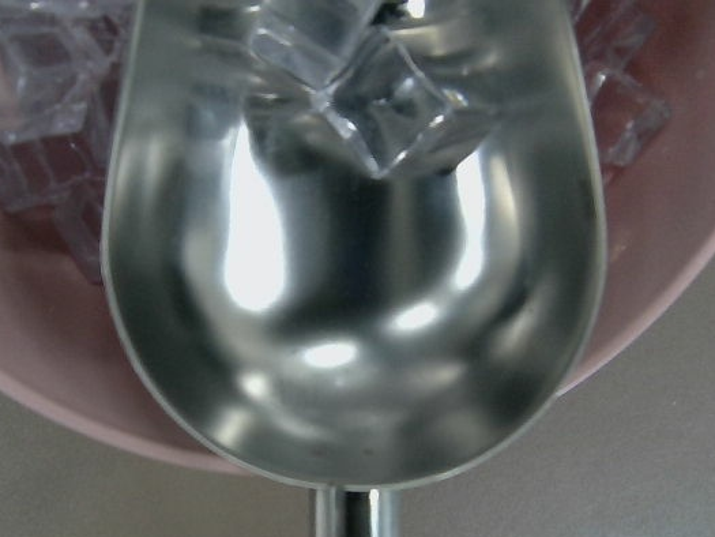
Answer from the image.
The ice at (x=401, y=121) measures 0.03 meters across.
